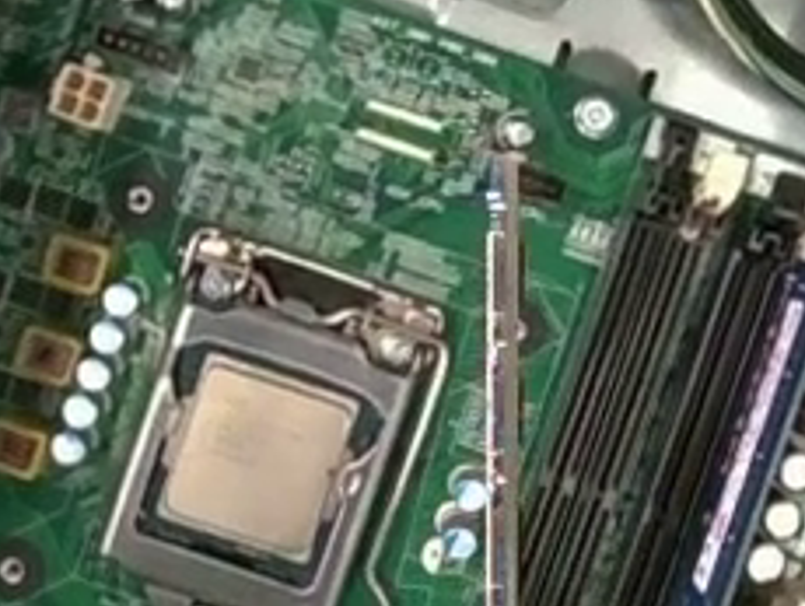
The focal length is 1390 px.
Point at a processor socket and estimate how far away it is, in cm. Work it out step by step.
Location: (299, 387)
Edges: (153, 407), (398, 489)
Size in pixels = √((398 − 153)² + (489 − 407)²) = 258 px
Actual size ≈ 4.9 cm
Distance from the camera = focal length × actual size ÷ size in pixels = 1390 × 4.9 ÷ 258 = 26.4 cm
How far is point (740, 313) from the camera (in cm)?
25.9
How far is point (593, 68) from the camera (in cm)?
27.5
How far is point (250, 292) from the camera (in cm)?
26.4
